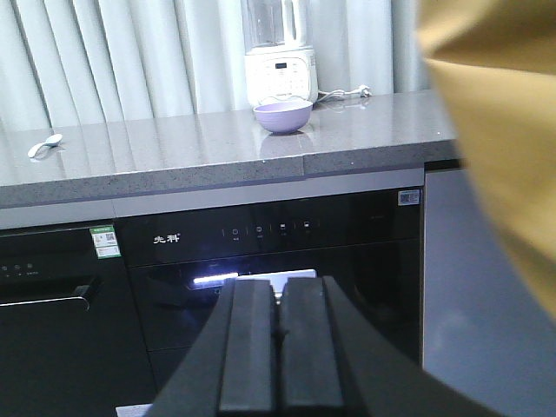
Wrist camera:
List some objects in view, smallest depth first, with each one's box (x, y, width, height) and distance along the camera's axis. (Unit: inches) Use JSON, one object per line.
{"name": "yellow object", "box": [418, 0, 138, 317], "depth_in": 6.9}
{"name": "black built-in oven", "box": [116, 188, 306, 201], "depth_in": 34.1}
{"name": "black built-in oven", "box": [0, 222, 156, 195], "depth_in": 36.4}
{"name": "purple bowl", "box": [254, 100, 59, 34], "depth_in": 36.5}
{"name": "white spoon", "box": [28, 134, 35, 24], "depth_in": 43.5}
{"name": "white blender", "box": [242, 0, 76, 107], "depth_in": 46.0}

